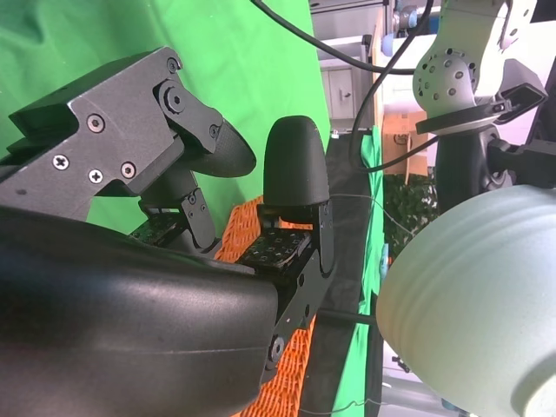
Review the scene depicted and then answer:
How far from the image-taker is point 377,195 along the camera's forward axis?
126.8cm

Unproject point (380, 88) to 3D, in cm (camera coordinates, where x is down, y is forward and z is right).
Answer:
(-75.3, 211.6, 62.2)

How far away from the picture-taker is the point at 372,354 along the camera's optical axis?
1218 millimetres

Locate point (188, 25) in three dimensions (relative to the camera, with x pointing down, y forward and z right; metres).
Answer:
(-0.175, 0.321, -0.090)

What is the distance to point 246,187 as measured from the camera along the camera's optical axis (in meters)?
0.482

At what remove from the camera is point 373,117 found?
219.0cm

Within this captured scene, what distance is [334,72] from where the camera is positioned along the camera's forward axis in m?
2.097

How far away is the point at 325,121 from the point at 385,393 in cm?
130.7

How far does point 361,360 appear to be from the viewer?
96.2 centimetres

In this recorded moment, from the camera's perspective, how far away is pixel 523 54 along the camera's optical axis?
1.984 metres

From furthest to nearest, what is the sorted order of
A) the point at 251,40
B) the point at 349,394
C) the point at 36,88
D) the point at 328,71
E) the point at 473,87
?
the point at 328,71 → the point at 349,394 → the point at 251,40 → the point at 473,87 → the point at 36,88

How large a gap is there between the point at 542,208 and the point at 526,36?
7.606ft

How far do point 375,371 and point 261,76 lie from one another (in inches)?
44.19

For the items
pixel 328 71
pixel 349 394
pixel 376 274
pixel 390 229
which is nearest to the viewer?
pixel 349 394

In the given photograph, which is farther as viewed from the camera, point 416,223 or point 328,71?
point 416,223

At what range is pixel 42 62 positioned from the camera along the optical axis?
0.626ft

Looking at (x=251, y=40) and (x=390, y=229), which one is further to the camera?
(x=390, y=229)

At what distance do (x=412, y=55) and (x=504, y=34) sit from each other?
7.220ft

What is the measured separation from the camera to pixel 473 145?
0.267m

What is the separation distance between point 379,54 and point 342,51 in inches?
8.77

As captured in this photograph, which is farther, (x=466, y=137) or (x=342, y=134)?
(x=342, y=134)

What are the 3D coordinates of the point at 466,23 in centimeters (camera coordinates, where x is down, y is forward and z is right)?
(-14.1, 25.4, 14.1)

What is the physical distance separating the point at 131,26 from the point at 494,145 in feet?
0.979
